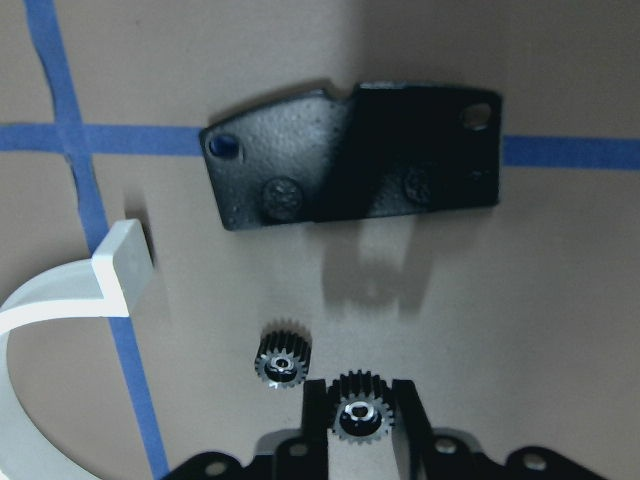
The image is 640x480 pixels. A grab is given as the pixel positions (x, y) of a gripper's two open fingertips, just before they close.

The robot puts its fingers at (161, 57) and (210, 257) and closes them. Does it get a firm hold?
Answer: No

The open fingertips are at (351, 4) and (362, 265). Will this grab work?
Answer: Yes

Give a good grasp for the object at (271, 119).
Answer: [[337, 43], [359, 242]]

